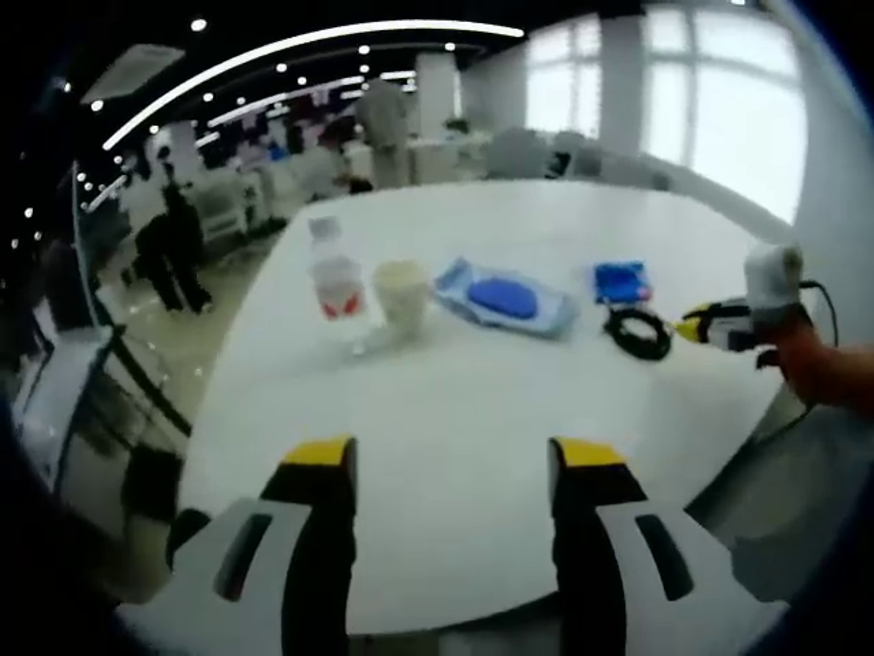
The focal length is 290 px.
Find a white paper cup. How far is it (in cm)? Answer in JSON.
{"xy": [402, 283], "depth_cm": 32.5}
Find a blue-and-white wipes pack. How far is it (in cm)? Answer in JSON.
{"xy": [493, 297], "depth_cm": 41.7}
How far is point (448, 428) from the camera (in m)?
0.27
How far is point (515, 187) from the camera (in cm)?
101.4
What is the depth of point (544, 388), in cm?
30.2
